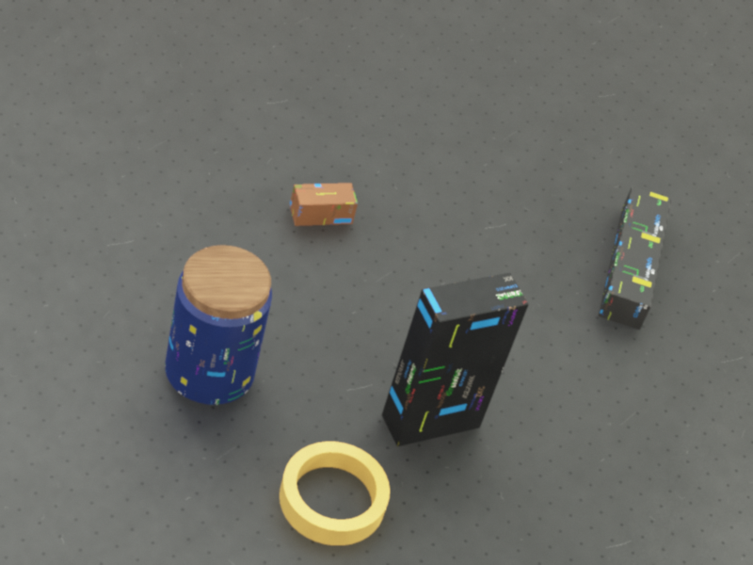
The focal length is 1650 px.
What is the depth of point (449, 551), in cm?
153.9
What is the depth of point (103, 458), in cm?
153.4
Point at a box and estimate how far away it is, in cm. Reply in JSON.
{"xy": [323, 204], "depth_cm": 176.7}
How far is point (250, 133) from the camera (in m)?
1.87
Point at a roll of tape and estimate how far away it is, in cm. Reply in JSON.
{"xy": [319, 523], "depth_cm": 150.3}
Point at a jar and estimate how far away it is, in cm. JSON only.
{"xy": [217, 324], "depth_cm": 150.7}
